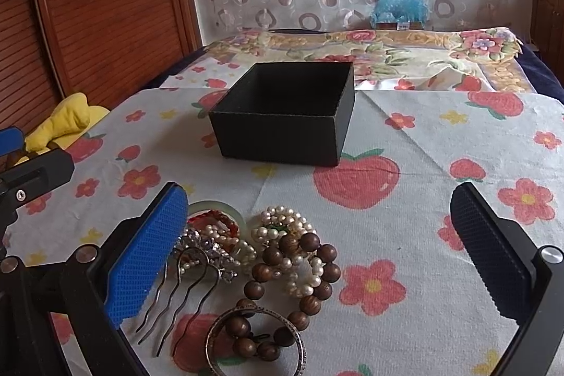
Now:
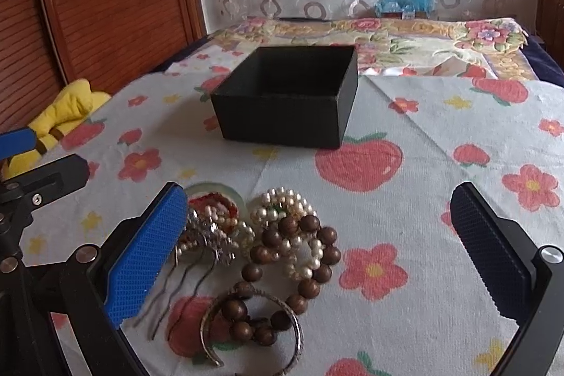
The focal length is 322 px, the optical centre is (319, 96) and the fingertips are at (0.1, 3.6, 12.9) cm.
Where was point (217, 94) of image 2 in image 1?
[216, 112]
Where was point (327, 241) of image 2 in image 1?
[327, 258]
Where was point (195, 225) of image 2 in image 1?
[197, 244]
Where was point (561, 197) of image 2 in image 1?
[556, 210]
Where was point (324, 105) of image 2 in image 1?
[321, 123]
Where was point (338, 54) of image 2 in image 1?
[335, 71]
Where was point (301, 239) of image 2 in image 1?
[302, 257]
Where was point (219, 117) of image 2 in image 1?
[217, 134]
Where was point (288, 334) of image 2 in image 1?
[290, 349]
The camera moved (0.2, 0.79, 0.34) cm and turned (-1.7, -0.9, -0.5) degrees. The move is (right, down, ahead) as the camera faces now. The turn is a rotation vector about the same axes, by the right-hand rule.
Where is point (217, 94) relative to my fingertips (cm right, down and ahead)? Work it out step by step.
Same point in image 1: (216, 112)
Lens distortion: small
Corrected for the turn = (216, 112) rotated by (1.7, 0.9, 0.5) degrees = (222, 102)
Parallax in y = 102 − 94 = 8 px, too small to triangulate
Estimated depth ≈ 29.7 cm
Right of the camera ≈ -9.7 cm
Down from the camera ≈ -0.2 cm
Offset = (right, down, depth) − fingertips = (-9.7, -0.2, 29.7) − (0.1, 3.6, 12.9) = (-9.8, -3.8, 16.8) cm
Between the fingers? no
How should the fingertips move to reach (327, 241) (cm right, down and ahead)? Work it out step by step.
Same point in image 1: (327, 258)
Lens distortion: too large to triangulate
Estimated depth ≈ 19.1 cm
Right of the camera ≈ 0.5 cm
Down from the camera ≈ 9.2 cm
Offset = (right, down, depth) − fingertips = (0.5, 9.2, 19.1) − (0.1, 3.6, 12.9) = (0.4, 5.6, 6.2) cm
Between the fingers? no
